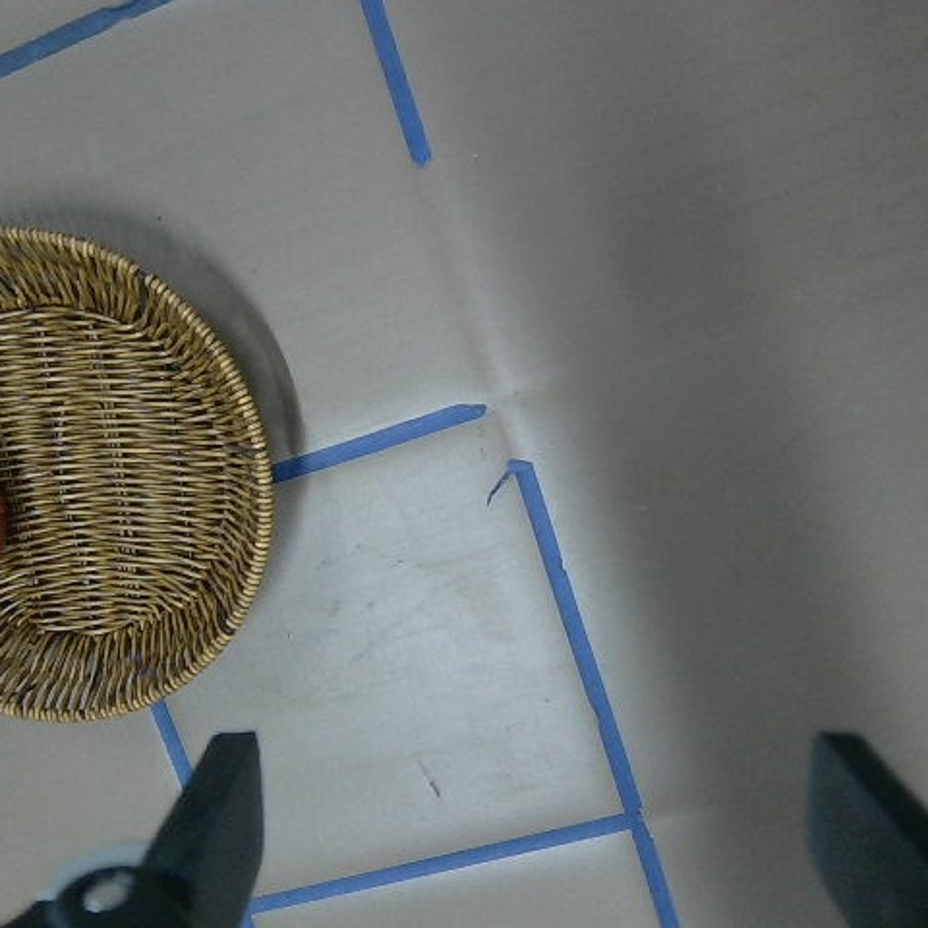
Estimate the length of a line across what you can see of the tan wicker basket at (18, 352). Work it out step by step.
Real size ≈ 25.0 cm
Opposite edges: (45, 232), (45, 718)
Apparent size = 718 - 232 = 486 px
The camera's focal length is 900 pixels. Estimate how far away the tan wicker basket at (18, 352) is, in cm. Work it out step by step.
Depth = focal length · real size / apparent size = 900 · 25.0 / 486 = 46.3 cm
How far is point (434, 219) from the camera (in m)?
0.436
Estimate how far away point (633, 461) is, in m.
0.450
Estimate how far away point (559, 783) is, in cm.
49.1
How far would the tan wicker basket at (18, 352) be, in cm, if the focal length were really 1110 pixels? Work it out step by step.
Depth = focal length · real size / apparent size = 1110 · 25.0 / 486 = 57.1 cm
